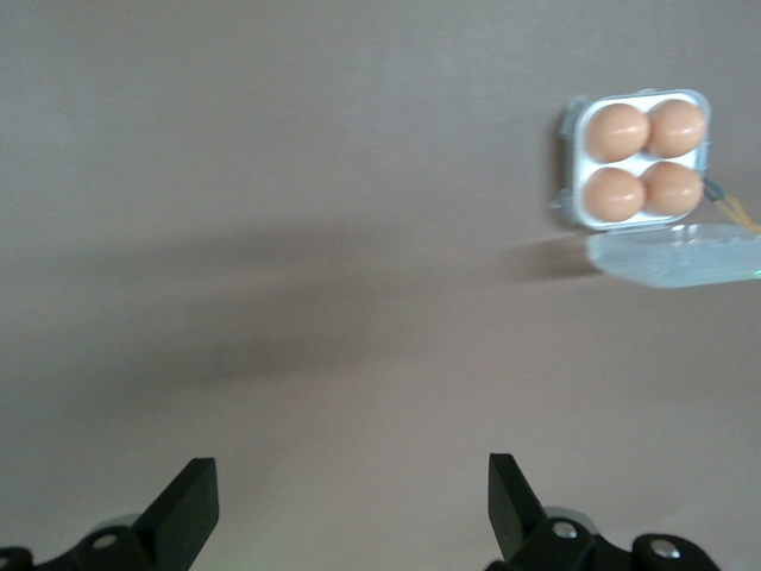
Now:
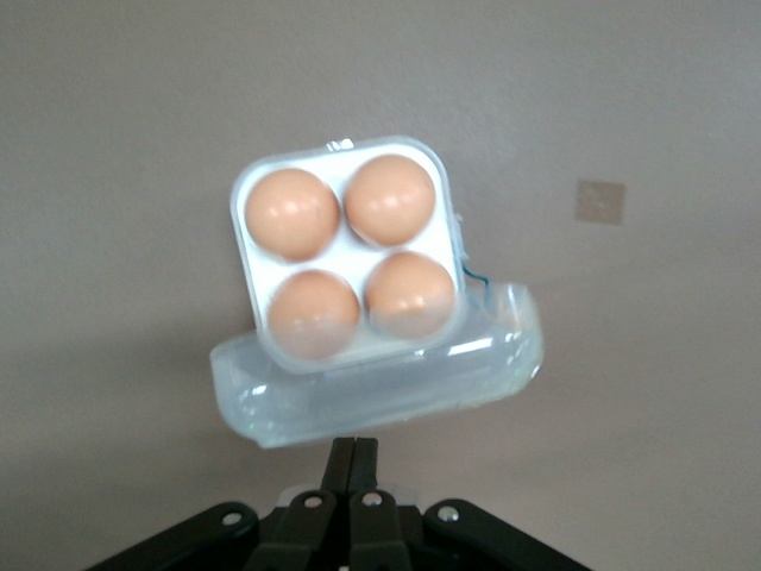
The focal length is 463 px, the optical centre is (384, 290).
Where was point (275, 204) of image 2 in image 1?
[620, 125]
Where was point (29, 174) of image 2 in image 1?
[437, 89]
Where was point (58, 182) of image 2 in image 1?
[453, 96]
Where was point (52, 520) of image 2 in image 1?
[411, 308]
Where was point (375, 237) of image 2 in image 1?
[662, 151]
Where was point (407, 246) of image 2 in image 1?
[673, 159]
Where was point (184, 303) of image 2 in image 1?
[512, 182]
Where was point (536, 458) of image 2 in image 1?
[695, 305]
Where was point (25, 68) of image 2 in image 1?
[448, 19]
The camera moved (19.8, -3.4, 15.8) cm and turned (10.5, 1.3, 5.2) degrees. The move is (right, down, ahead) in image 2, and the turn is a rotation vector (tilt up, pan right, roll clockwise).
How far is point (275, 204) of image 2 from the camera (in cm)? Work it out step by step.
In image 1: (620, 125)
Lens distortion: small
Without the rotation = (620, 125) rotated by (-10.5, -1.3, -5.2) degrees = (584, 198)
Parallax in x = 584 - 275 = 309 px
Pixels from centre = 584 - 384 = 200 px
Depth = (focal length * move right - pixels from centre * move ahead) / parallax = (463 * 19.8 - 200 * 15.8) / 309 = (9167.4 - 3160) / 309 = 6007.4 / 309 = 19.4 cm
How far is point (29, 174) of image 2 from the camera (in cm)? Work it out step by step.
In image 1: (437, 89)
Lens distortion: small
Without the rotation = (437, 89) rotated by (-10.5, -1.3, -5.2) degrees = (410, 180)
Parallax in x = 410 - 29 = 381 px
Pixels from centre = 410 - 384 = 26 px
Depth = (focal length * move right - pixels from centre * move ahead) / parallax = (463 * 19.8 - 26 * 15.8) / 381 = (9167.4 - 410.8) / 381 = 8756.6 / 381 = 23.0 cm
